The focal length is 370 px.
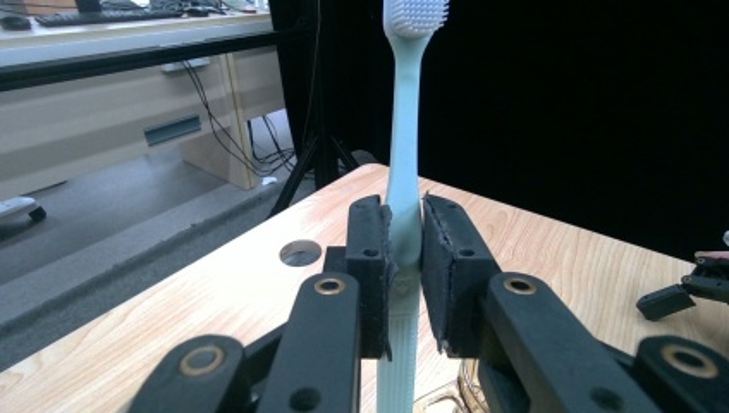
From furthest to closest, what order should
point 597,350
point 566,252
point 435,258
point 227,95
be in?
point 227,95 → point 566,252 → point 435,258 → point 597,350

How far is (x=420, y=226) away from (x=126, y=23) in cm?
148.3

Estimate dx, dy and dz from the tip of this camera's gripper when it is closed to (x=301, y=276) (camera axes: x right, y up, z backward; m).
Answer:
(-0.077, -0.067, -0.288)

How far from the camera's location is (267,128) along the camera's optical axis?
1868mm

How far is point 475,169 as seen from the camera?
1003mm

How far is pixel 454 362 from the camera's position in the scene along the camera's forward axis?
310 mm

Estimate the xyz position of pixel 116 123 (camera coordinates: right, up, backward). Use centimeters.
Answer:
(-82.2, 27.7, -122.3)

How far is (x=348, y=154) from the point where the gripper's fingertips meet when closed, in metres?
1.384

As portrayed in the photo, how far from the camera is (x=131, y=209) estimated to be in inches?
63.19

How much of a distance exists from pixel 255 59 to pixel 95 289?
1.024 meters

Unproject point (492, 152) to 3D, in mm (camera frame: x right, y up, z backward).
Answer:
(326, 139, -951)

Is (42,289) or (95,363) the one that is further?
(42,289)

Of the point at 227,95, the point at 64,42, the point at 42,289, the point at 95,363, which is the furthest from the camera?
the point at 227,95

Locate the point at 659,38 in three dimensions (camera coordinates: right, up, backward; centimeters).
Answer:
(52.6, 30.0, -66.1)

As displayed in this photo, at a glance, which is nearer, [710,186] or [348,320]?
[348,320]

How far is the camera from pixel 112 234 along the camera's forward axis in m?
1.447

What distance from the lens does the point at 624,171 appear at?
0.788 m

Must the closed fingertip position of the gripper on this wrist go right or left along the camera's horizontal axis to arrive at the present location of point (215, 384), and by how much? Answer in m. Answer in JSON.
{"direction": "left", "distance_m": 0.030}

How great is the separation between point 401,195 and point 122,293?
54.23 inches

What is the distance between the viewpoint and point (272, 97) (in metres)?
1.666

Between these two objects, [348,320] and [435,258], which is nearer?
[348,320]

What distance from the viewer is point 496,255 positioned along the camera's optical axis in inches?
16.82

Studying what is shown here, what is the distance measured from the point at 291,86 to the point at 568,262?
1.340m

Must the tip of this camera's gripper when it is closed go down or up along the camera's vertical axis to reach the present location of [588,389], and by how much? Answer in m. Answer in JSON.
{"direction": "down", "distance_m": 0.017}

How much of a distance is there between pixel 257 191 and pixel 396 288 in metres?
1.702

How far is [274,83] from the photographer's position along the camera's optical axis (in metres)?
1.643

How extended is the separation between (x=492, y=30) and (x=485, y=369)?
893mm
